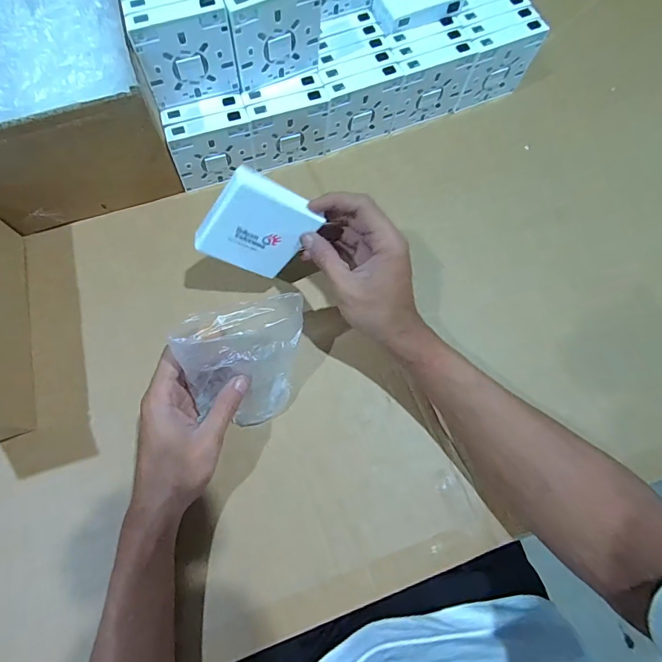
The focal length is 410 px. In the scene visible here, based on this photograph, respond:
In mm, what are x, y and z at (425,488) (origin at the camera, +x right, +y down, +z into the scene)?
(79, 135, 396)

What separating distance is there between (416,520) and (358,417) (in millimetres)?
96

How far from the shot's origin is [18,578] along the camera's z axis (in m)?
0.350

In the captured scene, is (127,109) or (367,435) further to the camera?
(367,435)

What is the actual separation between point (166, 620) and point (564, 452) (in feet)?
1.019

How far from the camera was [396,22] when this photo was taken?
0.427m

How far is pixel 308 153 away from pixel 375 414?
0.995ft

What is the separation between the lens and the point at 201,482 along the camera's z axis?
31.7 centimetres

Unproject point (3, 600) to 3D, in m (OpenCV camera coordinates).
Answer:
(-0.280, 0.228, 0.345)

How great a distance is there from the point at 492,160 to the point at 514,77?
0.355 ft

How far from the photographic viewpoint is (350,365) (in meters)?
0.417

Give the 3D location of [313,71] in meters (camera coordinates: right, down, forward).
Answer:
(-0.019, -0.276, 0.411)

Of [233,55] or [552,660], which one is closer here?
[233,55]

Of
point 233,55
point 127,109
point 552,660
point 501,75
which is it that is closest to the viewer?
point 127,109

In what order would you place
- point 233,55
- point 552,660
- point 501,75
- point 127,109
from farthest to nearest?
point 501,75
point 552,660
point 233,55
point 127,109

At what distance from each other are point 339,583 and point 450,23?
0.568 m

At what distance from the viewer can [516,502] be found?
0.370m

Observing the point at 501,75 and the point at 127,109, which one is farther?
the point at 501,75

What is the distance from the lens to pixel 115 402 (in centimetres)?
38.7

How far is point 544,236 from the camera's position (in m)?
0.456

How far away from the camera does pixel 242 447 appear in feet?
1.289

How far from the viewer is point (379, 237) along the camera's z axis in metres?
0.336

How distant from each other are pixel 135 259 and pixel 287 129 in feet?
0.709
